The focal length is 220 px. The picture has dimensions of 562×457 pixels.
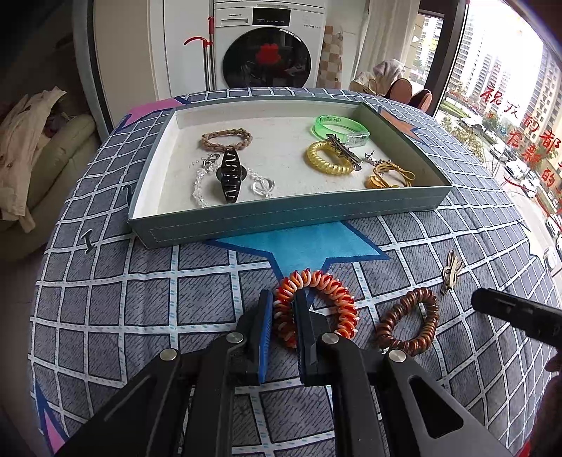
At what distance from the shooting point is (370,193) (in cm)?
14.8

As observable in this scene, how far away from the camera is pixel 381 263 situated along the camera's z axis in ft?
0.50

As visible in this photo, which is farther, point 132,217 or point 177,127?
point 177,127

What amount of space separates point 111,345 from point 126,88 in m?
1.03

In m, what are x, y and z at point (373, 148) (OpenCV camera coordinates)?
(0.120, -0.122, 0.252)

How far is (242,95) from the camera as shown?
340 mm

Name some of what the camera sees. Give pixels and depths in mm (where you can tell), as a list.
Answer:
- coppery brown spiral hair tie (409, 325)
- shallow teal tray (281, 218): 151 mm

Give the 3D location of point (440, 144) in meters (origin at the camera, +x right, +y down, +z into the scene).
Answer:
(0.316, -0.194, 0.320)

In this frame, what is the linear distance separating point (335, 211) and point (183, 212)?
10.6 centimetres

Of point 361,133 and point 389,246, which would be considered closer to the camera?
point 389,246

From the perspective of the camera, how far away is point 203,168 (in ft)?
0.64

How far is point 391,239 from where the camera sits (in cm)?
16.7

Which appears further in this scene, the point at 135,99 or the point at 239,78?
the point at 239,78

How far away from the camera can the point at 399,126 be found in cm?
33.3

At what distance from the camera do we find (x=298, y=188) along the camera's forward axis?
18.7cm

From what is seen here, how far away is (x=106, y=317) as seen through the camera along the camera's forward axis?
110 mm

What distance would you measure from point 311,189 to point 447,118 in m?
4.94

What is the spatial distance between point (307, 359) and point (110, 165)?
317 mm
